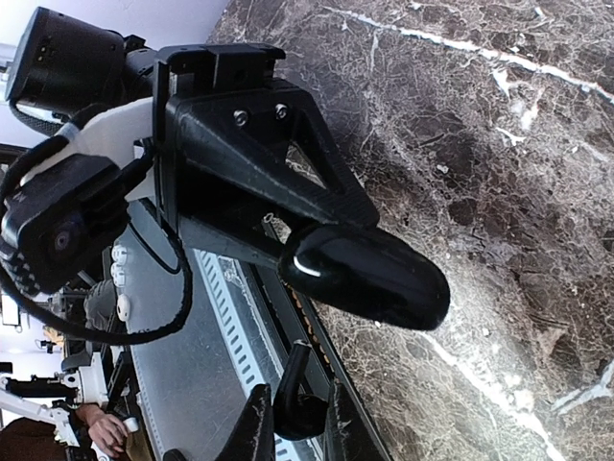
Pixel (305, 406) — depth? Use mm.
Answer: Approximately 80 mm
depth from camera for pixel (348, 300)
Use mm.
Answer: Approximately 85 mm
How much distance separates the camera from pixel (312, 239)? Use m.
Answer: Approximately 0.090 m
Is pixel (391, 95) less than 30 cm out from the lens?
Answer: Yes
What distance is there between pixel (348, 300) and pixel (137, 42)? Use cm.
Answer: Approximately 24.3 cm
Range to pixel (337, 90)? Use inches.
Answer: Approximately 9.8 in
